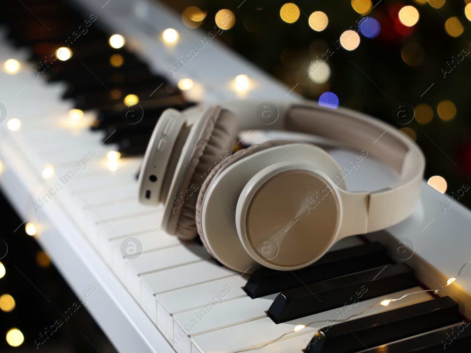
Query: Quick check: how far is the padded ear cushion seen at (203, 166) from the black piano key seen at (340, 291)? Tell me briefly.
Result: Somewhere around 10.1 cm.
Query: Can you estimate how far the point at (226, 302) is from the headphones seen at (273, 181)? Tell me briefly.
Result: Just about 7.1 cm.
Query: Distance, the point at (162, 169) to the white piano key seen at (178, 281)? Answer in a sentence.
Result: I'd say 6.3 cm.
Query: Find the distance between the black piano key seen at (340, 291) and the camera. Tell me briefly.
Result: 42.5 cm, roughly.
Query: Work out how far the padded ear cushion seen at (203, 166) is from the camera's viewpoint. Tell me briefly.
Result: Depth: 43.8 cm.
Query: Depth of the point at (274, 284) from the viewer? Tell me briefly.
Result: Somewhere near 43.1 cm.
